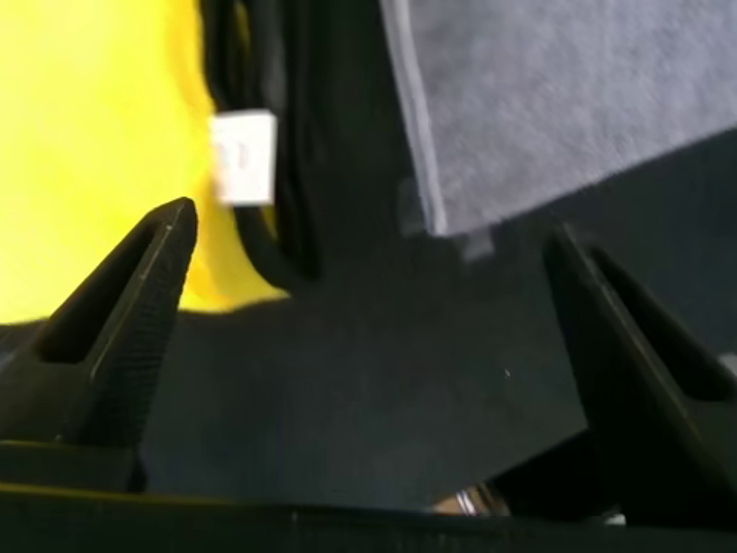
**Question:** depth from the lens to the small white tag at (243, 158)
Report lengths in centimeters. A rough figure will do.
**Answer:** 13 cm

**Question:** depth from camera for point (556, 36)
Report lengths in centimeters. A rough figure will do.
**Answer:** 21 cm

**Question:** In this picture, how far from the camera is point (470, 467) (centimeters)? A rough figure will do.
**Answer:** 32 cm

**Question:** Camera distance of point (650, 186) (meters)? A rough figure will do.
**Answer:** 0.27 m

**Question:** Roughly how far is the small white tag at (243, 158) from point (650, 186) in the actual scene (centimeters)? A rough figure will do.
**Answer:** 23 cm

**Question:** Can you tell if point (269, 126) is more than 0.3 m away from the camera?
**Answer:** No

